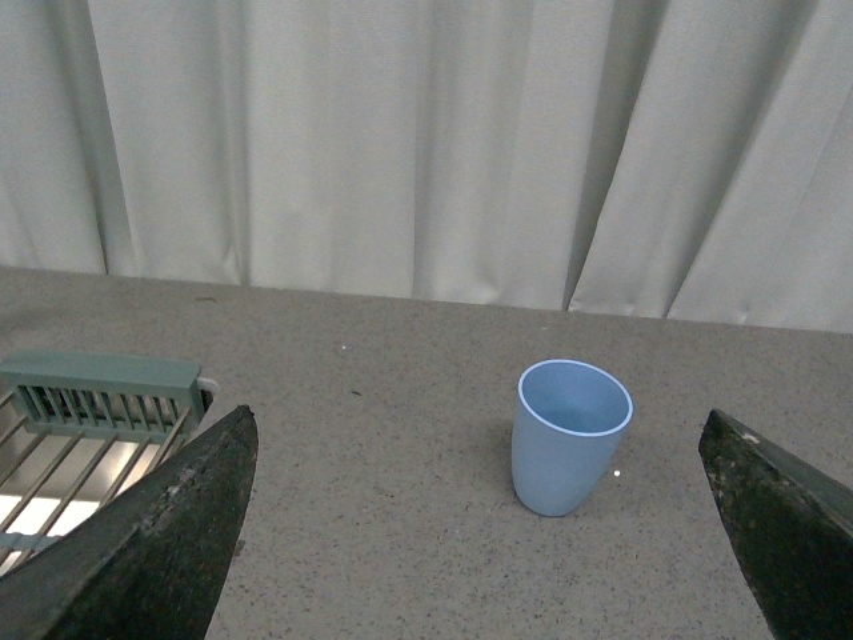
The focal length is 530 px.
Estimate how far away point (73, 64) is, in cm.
55.6
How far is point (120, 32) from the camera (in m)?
0.517
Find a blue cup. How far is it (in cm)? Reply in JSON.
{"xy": [569, 438], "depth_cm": 34.2}
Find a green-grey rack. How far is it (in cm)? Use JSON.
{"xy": [100, 395], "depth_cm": 49.5}
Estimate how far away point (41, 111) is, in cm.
56.3
